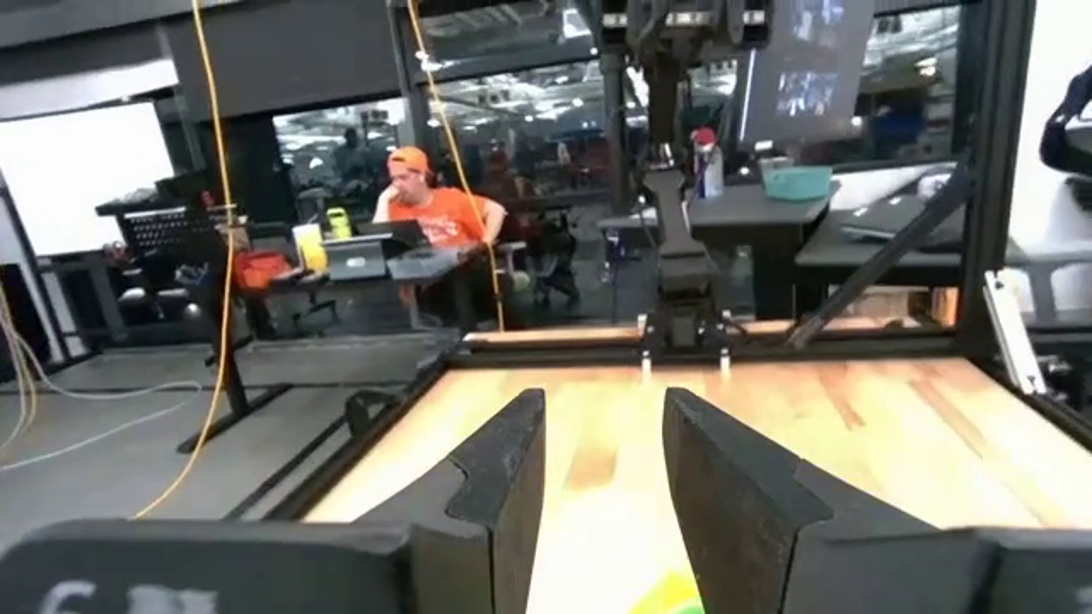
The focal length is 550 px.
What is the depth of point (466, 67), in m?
3.704
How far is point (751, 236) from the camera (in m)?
1.107
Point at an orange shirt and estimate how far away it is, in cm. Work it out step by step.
Pixel: (449, 220)
Endpoints: (389, 217), (478, 217)
Apparent size = 478 - 389 = 89 px
Real size ≈ 45.4 cm
Depth = focal length · real size / apparent size = 550 · 45.4 / 89 = 280.6 cm
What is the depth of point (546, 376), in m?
0.810
